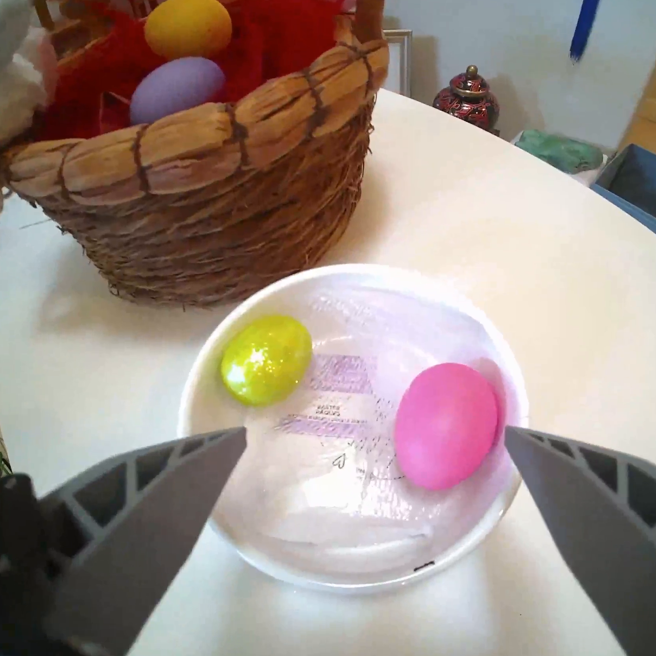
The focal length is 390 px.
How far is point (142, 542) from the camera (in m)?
0.067
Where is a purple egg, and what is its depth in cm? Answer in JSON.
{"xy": [177, 89], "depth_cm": 16.8}
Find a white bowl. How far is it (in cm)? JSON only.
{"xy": [371, 574], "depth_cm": 12.0}
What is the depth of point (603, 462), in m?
0.079
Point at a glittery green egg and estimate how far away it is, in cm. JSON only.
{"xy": [267, 358], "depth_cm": 16.0}
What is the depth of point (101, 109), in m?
0.199
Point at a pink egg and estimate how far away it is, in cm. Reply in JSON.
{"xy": [445, 426], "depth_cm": 14.5}
